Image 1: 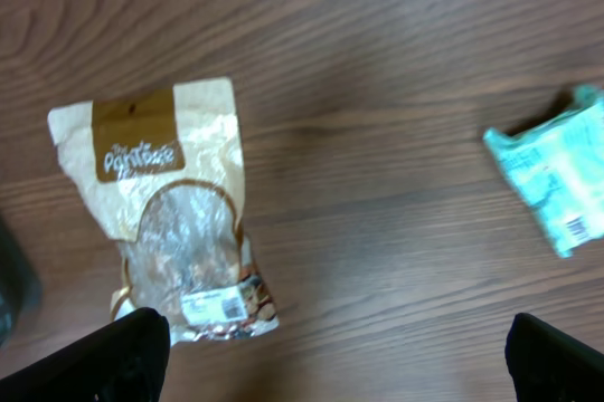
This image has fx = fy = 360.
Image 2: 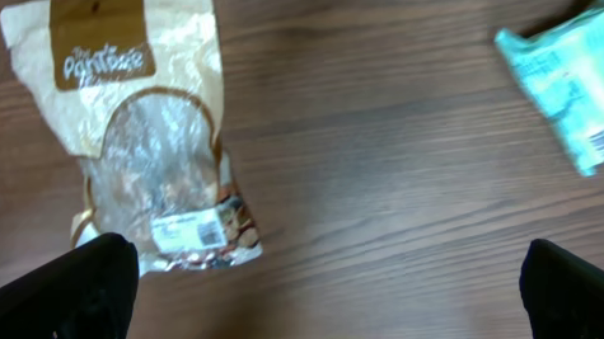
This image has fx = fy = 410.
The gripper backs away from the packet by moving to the right.
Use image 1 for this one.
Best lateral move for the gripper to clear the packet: right.
